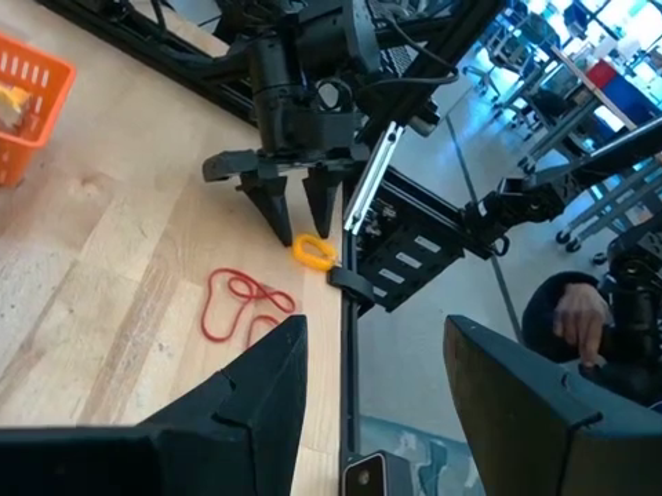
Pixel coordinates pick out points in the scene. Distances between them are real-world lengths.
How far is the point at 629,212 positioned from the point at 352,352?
4.034m

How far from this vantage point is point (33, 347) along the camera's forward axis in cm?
26.9

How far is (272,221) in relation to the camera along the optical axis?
454 mm

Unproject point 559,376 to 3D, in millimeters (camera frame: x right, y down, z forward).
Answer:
(37, 21, 72)

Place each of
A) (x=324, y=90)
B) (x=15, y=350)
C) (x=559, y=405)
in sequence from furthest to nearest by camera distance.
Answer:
(x=324, y=90), (x=15, y=350), (x=559, y=405)

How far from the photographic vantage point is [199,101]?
0.543 meters

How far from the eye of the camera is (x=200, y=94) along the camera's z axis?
1.804ft

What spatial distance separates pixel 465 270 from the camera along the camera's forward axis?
2.563 meters

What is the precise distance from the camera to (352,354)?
41.9 cm

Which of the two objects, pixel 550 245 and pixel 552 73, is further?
pixel 552 73

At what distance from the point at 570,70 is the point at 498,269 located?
2.666 m

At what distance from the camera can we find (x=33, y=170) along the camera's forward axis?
34.9 centimetres

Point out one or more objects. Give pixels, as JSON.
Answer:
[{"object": "band", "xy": [313, 251]}]

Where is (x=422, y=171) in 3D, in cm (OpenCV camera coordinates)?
(64.0, -53.2, 311.7)

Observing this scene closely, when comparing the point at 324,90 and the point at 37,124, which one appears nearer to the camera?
the point at 37,124

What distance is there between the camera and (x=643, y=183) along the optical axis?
3.516m

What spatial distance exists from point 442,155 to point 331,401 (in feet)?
11.176

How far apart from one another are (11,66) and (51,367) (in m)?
0.244
